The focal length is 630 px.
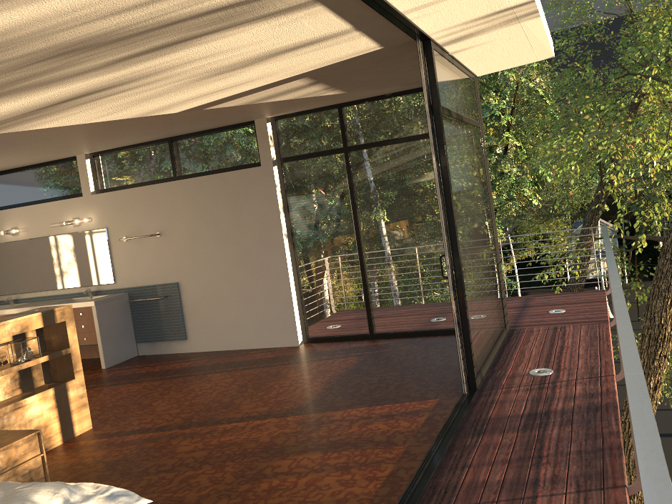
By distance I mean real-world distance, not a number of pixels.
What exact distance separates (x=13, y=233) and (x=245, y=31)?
19.9 feet

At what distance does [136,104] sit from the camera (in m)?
4.01

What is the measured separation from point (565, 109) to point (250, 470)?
8.73 meters

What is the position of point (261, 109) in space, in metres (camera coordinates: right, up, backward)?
(-0.64, 1.23, -5.44)

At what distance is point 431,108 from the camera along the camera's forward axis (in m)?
4.33

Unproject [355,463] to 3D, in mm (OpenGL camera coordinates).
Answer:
(110, -1178, -3550)

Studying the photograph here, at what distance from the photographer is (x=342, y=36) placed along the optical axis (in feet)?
12.4

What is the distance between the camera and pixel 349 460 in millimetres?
3602

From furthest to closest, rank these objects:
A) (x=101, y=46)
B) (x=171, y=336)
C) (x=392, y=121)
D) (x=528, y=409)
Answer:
(x=171, y=336) → (x=392, y=121) → (x=528, y=409) → (x=101, y=46)

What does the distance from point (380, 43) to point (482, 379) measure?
2511mm

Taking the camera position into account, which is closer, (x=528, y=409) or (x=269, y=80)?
(x=528, y=409)

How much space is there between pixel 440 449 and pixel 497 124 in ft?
69.9

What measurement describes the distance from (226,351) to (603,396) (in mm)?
4382

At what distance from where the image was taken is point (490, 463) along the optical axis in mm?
3250

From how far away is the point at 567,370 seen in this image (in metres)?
4.57

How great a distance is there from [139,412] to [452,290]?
2768mm

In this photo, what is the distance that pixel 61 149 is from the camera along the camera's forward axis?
6.15 metres

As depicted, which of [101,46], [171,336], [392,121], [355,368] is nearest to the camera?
[101,46]

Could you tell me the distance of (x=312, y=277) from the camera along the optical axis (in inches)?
270

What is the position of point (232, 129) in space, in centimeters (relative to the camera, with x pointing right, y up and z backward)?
(-113, 135, -699)

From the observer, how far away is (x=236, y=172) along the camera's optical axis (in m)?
6.94

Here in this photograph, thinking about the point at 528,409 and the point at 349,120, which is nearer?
the point at 528,409

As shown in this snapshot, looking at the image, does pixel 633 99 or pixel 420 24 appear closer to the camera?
pixel 420 24
